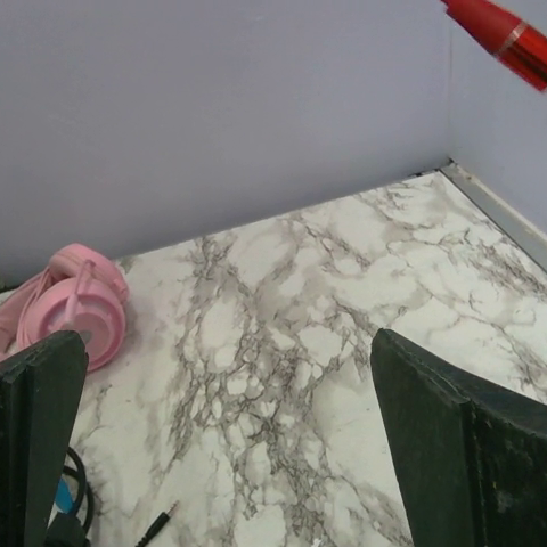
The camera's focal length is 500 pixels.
Looking down the gripper's axis, the fingertips are behind the pink headphones by 21.9 centimetres.
Lining my fingers up with the pink headphones takes a sideways move of 16.6 centimetres left.
